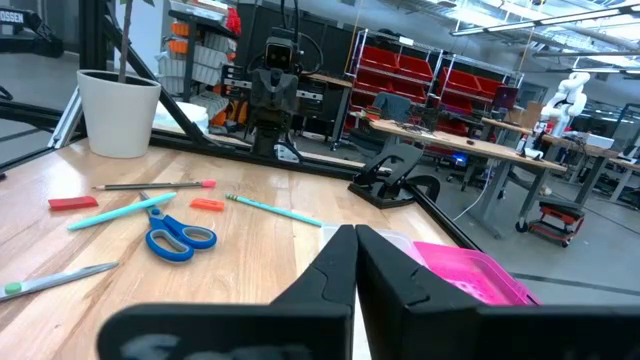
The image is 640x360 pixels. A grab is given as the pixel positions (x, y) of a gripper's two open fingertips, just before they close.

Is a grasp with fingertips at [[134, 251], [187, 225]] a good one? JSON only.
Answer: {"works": true}

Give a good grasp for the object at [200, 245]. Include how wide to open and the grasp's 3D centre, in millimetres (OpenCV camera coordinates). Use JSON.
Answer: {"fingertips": [[139, 244], [218, 238]], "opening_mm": 90, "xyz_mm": [-171, 73, 393]}

